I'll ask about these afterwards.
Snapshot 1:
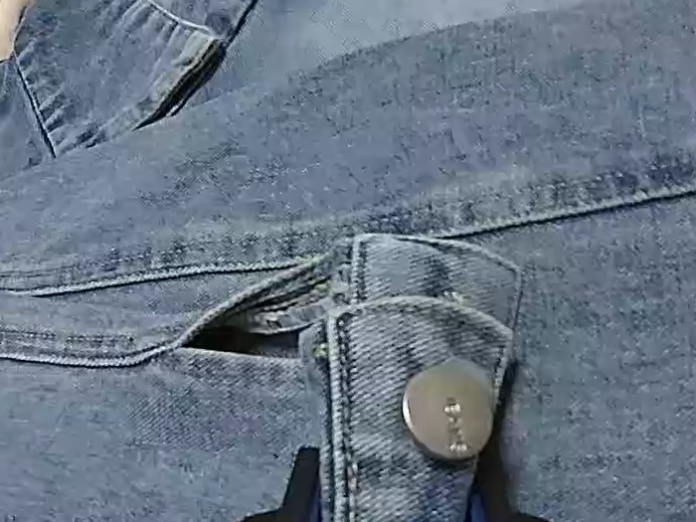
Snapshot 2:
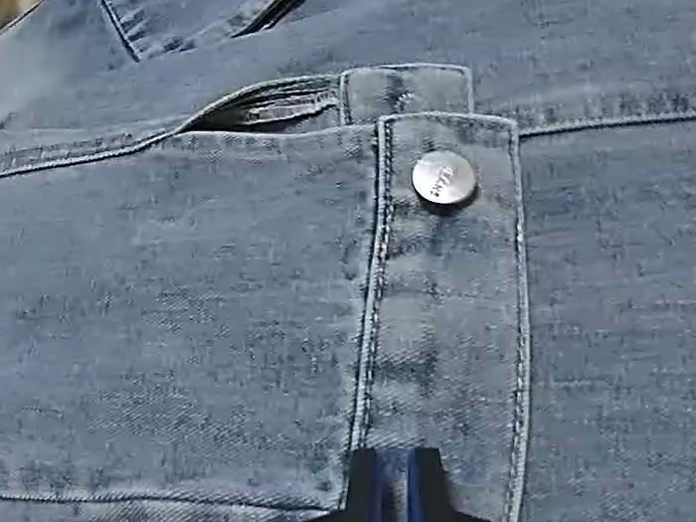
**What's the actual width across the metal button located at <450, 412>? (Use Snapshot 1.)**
Roughly 17 mm.

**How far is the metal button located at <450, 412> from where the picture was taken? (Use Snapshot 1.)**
I'd say 108 mm.

